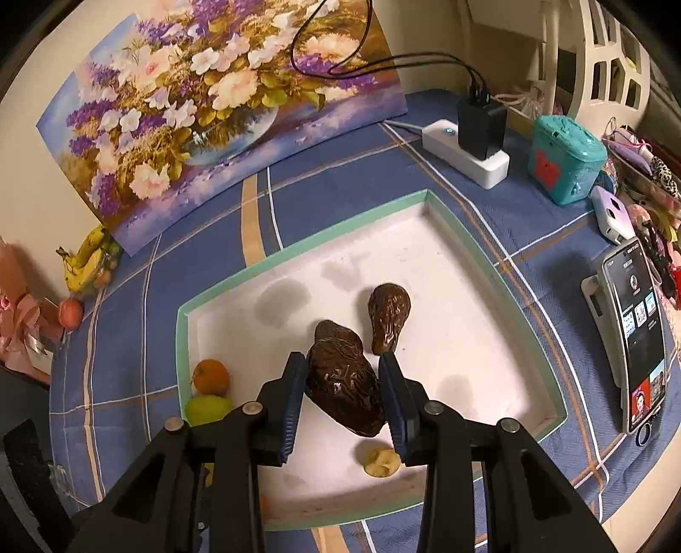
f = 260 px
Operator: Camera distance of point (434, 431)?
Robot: 0.070 m
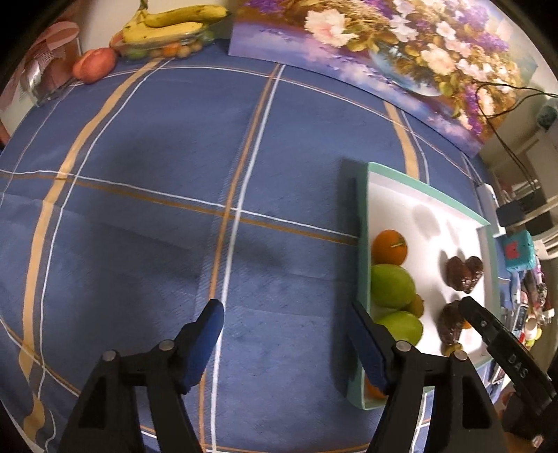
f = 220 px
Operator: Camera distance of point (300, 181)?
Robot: 0.200 m
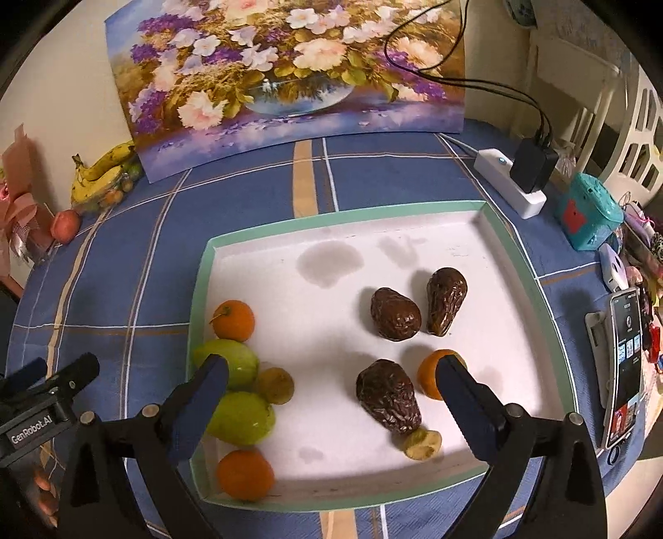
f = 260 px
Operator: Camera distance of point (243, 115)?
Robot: 0.317 m
